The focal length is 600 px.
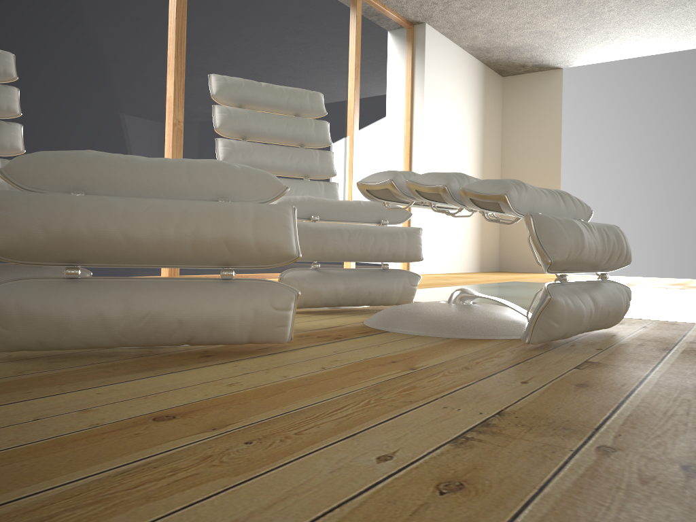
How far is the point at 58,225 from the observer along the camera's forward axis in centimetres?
105

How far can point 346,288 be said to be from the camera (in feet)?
6.64

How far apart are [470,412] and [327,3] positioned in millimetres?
4553

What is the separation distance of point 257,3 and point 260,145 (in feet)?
6.55

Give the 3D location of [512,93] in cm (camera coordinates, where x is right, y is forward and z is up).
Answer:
(206, 752, 187)

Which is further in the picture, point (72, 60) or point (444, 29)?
point (444, 29)

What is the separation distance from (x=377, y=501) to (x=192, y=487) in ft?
0.52

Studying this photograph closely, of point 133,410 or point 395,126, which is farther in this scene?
point 395,126

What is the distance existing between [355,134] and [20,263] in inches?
166

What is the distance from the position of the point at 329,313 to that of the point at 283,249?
32.3 inches

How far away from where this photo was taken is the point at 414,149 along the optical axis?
590 cm

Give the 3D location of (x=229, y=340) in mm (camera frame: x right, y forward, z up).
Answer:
(-230, 1169, -189)

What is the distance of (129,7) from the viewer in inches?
130

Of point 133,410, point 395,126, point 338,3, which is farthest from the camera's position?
point 395,126

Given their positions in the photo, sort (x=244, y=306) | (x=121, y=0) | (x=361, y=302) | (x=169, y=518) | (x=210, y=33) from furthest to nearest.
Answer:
(x=210, y=33) > (x=121, y=0) > (x=361, y=302) > (x=244, y=306) > (x=169, y=518)

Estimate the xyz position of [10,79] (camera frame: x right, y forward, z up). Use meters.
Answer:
(-1.33, 2.38, 0.65)

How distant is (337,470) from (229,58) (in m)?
3.73

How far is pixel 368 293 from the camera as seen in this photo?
6.79ft

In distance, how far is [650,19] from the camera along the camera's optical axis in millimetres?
5645

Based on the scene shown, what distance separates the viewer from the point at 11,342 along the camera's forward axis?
1.05 metres

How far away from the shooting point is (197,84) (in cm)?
371

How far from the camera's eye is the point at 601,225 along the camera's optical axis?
1.55 meters

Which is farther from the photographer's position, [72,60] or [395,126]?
[395,126]
